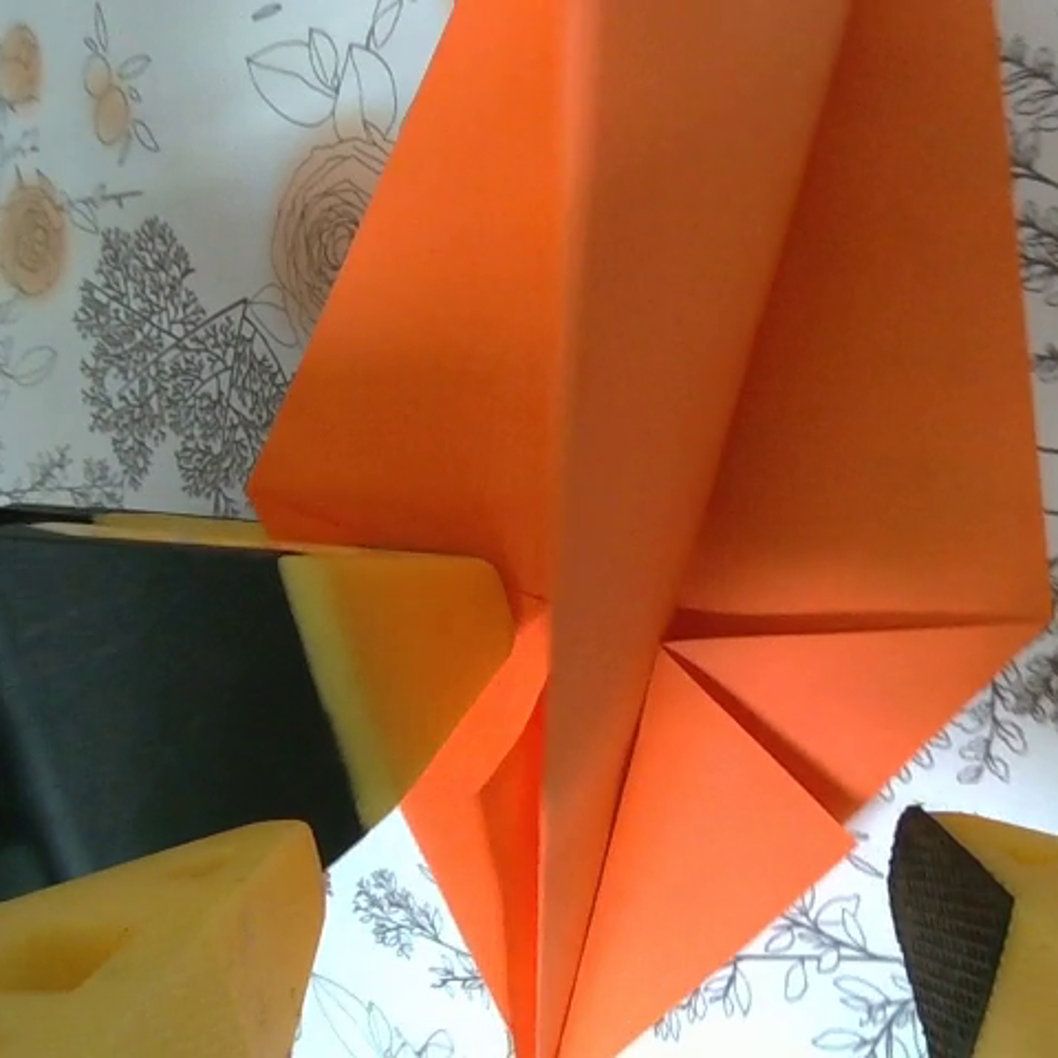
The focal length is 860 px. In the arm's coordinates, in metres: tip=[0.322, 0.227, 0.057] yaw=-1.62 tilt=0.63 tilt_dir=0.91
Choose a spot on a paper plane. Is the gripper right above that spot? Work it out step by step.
Paper plane: pixel (662, 331)
Where the gripper would land: (744, 746)
Offset right in the image ≈ -0.003 m
Offset up in the image ≈ 0.058 m
Image right, in the arm's axes = (cos(yaw), sin(yaw)) = (cos(-1.62), sin(-1.62)) = (-0.049, -0.999)
Image up, in the arm's axes = (-sin(yaw), cos(yaw)) = (0.999, -0.049)
Move = offset right × image right + offset up × image up = -0.003 × (-0.049, -0.999) + 0.058 × (0.999, -0.049) = (0.058, 0.000) m
New position = tip + move = (0.322, 0.227) + (0.058, 0.000) = (0.380, 0.227) m
Length of the move = √(0.058² + 0.000²) = 0.058 m
Lined up (within 0.02 m)? 0.058 ≥ 0.02, so no
